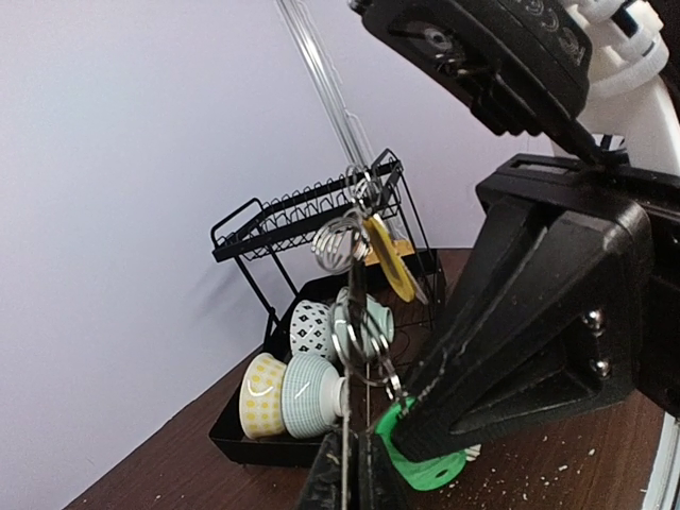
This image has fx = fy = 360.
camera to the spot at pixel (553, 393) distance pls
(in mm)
around 91 millimetres

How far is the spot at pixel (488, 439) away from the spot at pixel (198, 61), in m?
around 0.793 metres

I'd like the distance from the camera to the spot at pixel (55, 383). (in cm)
around 46.0 centimetres

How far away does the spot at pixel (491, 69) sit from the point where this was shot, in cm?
around 5.9 centimetres

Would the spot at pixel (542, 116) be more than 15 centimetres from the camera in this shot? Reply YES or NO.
NO

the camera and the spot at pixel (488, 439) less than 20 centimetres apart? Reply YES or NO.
YES

